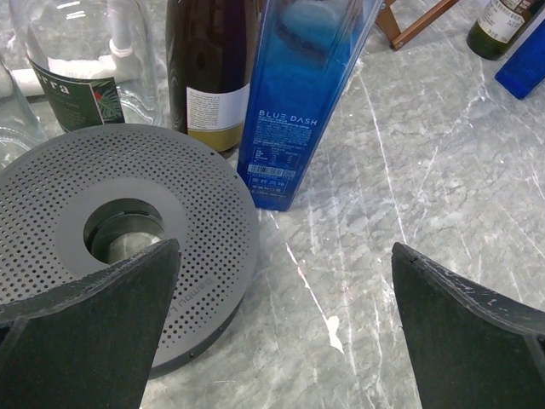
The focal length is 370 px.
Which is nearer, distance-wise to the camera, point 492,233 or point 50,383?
point 50,383

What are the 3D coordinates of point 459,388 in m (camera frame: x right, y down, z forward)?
(0.044, 0.044, 0.083)

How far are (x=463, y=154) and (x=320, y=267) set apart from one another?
27.4cm

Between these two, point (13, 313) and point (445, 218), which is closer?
point (13, 313)

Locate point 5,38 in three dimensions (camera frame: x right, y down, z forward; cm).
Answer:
(-29.7, -18.5, 43.1)

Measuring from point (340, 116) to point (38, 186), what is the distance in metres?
0.335

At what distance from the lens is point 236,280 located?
0.273m

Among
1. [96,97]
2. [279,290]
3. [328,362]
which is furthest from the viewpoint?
[279,290]

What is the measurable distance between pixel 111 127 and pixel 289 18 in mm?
189

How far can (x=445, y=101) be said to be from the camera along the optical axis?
52.4cm

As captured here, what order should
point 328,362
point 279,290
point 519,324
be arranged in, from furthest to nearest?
1. point 279,290
2. point 328,362
3. point 519,324

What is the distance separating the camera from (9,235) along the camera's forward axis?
262 mm

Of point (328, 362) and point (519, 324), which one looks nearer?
point (519, 324)

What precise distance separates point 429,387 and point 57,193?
279 millimetres

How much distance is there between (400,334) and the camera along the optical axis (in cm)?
34.3

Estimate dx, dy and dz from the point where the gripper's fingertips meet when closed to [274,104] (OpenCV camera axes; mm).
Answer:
(-3, -87, 104)

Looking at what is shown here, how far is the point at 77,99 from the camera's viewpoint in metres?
0.294

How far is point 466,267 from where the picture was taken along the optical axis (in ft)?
1.285

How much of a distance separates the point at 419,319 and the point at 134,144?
0.272m

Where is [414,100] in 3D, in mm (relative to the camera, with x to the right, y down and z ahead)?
(204, -149, 512)

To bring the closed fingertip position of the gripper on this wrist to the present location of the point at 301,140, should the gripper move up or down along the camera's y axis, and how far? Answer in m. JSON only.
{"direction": "up", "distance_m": 0.068}

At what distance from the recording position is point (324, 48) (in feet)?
0.699

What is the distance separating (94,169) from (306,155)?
0.546 ft

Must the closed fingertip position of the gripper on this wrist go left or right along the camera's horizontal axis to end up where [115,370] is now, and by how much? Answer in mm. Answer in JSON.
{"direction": "left", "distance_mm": 48}

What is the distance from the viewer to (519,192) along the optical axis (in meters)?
0.462

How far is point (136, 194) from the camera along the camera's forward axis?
294 mm

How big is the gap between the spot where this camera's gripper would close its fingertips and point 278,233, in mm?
224
